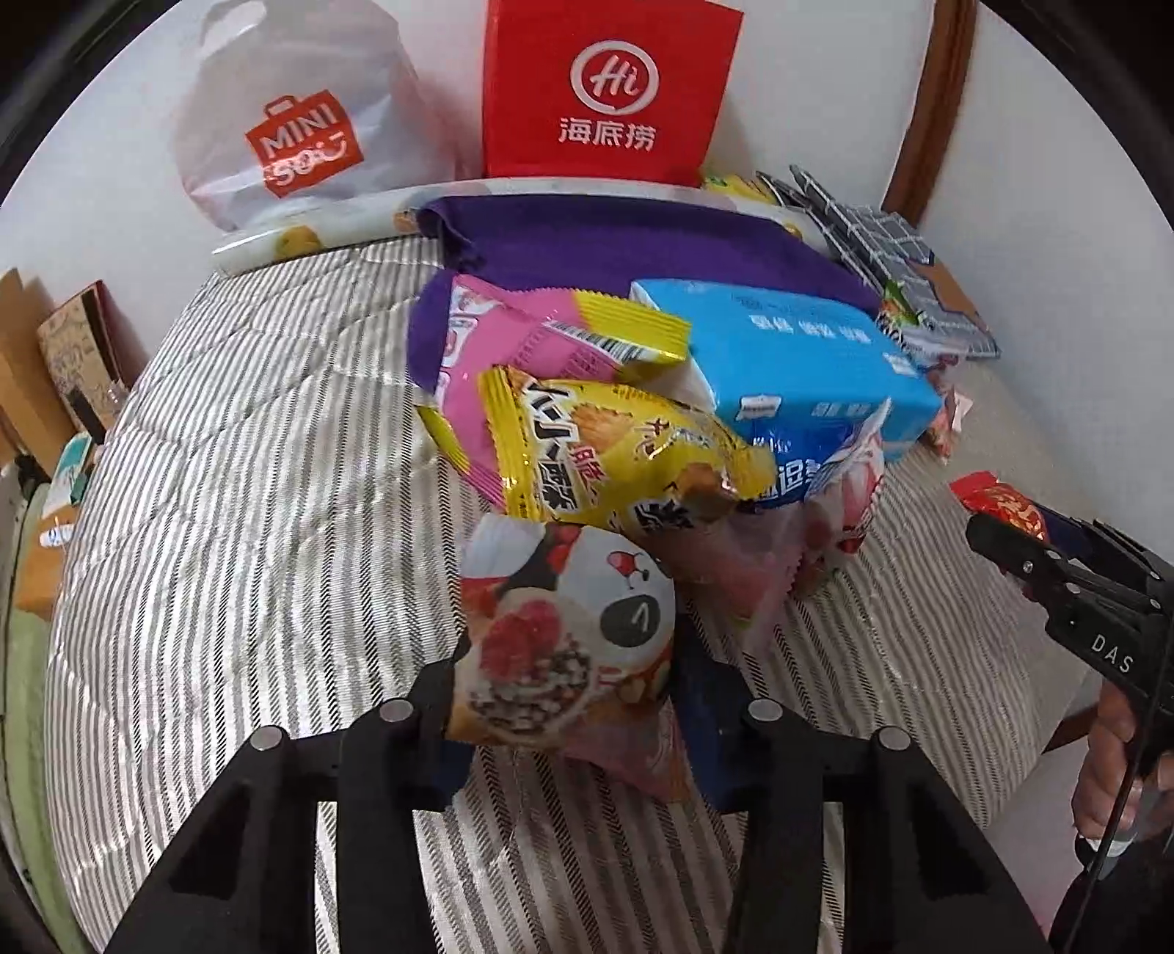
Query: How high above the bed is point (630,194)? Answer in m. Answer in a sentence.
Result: Point (630,194) is 0.039 meters above the bed.
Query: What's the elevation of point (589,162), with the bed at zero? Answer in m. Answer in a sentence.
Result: Measured up from the bed, point (589,162) is at 0.056 meters.
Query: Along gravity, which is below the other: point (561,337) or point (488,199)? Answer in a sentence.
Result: The one that's lower is point (488,199).
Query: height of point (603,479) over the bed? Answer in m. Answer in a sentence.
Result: Relative to the bed, the height of point (603,479) is 0.063 meters.
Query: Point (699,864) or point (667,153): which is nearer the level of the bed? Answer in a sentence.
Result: The one that's lower is point (699,864).
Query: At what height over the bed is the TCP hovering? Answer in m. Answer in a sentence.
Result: The fingertips are 0.017 meters off the bed.
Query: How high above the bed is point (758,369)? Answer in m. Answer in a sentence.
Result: Relative to the bed, the height of point (758,369) is 0.058 meters.
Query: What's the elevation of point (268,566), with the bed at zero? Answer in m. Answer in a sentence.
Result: Relative to the bed, the height of point (268,566) is 0.000 meters.
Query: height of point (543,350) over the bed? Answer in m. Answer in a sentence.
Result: Measured up from the bed, point (543,350) is at 0.059 meters.
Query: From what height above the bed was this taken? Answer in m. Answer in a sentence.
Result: The camera is 0.143 meters above the bed.
